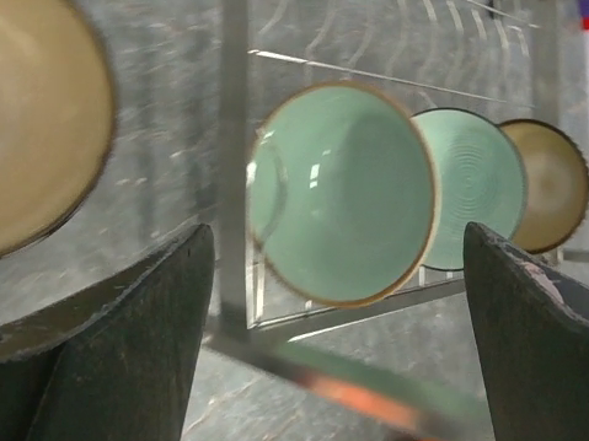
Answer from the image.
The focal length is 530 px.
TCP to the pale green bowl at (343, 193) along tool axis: 0.103 metres
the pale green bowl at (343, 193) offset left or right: right 0.003 metres
